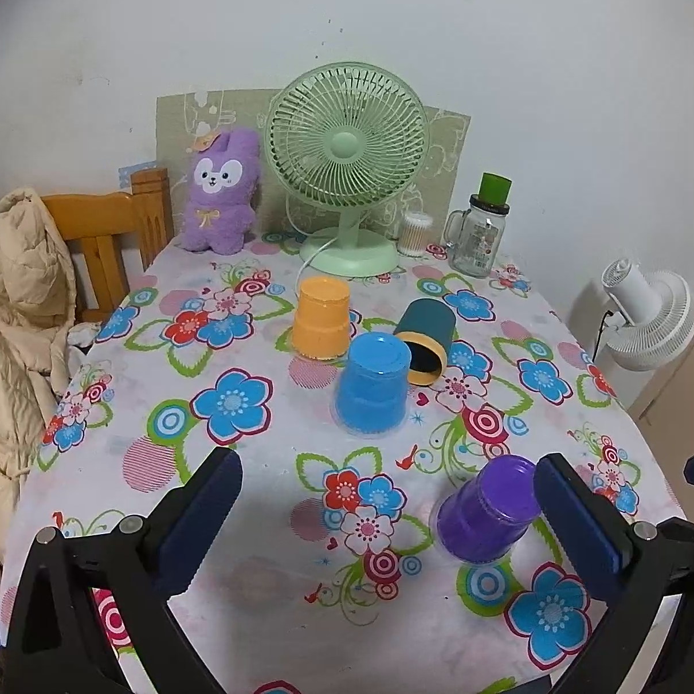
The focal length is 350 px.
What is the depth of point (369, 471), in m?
0.295
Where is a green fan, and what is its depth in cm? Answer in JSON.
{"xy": [347, 131], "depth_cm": 37.3}
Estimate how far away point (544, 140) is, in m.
0.594
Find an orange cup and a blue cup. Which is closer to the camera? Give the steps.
Orange cup: at (322, 314), depth ≈ 35.4 cm
Blue cup: at (373, 384), depth ≈ 28.6 cm
Depths: 28.6 < 35.4
Closer: blue cup
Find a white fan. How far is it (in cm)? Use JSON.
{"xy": [656, 322], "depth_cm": 66.0}
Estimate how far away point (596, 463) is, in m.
0.330
